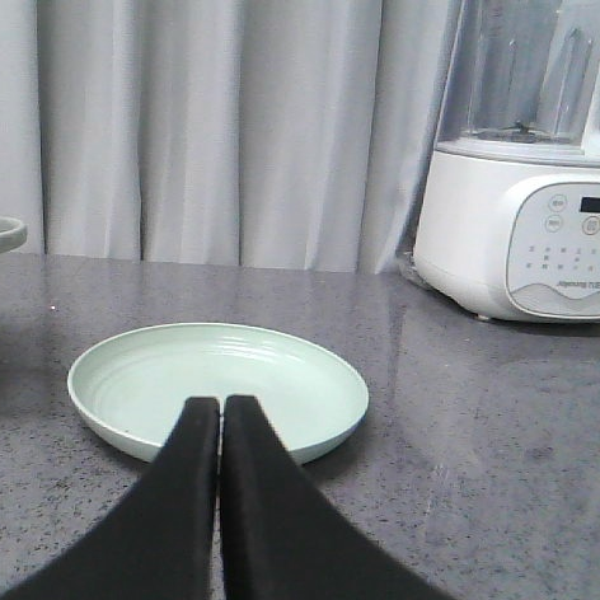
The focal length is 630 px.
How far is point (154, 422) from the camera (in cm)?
40.0
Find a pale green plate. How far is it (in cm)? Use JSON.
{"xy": [200, 369], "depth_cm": 47.5}
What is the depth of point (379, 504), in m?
0.347
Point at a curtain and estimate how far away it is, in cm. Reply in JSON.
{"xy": [200, 115], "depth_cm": 76.9}
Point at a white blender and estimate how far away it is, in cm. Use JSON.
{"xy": [529, 216], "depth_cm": 59.2}
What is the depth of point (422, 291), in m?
0.754
